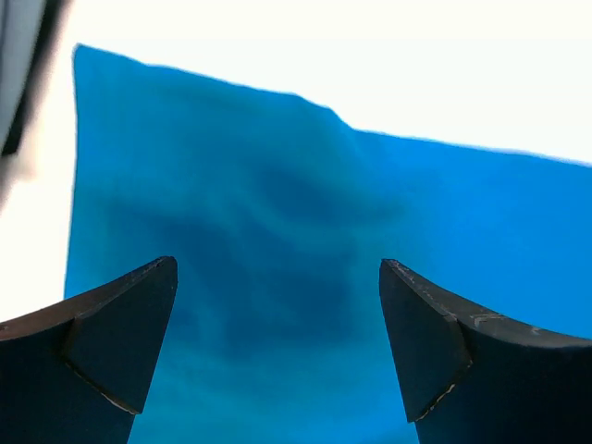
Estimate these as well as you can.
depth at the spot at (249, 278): 0.189 m.
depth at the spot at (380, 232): 0.184 m.
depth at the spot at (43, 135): 0.165 m.
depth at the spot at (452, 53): 0.162 m.
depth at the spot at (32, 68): 0.156 m.
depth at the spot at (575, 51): 0.164 m.
